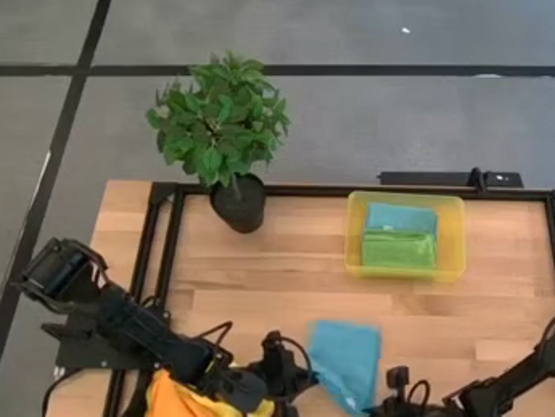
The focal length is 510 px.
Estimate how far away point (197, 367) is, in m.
0.817
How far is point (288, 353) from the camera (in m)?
0.862
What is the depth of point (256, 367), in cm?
87.4
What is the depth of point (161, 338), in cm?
76.5
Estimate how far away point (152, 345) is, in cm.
75.4
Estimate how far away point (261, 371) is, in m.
0.869
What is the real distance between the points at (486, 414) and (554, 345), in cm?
18.1
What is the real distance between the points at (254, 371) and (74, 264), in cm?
32.8
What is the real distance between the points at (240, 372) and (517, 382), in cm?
41.5
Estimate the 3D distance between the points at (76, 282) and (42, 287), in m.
0.051
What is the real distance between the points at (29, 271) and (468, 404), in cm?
67.5
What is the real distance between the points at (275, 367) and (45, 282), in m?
0.356
